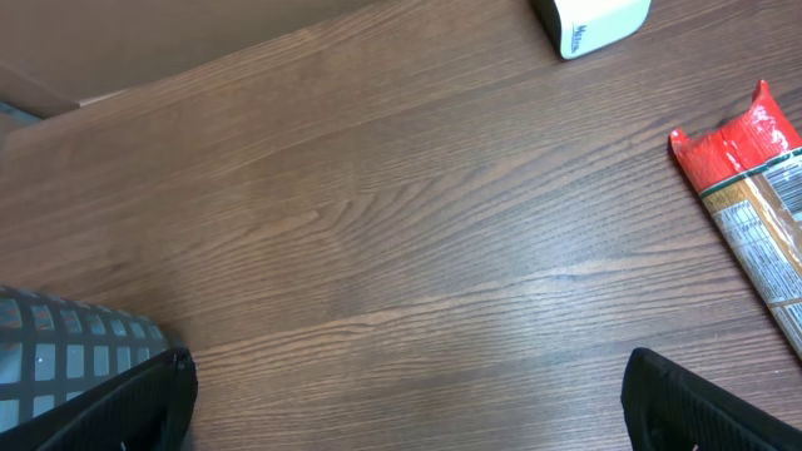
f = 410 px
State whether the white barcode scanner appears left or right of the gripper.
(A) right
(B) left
(A)
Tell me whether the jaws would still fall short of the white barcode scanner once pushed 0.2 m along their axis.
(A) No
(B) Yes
(B)
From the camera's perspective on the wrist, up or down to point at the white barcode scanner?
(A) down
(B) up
(B)
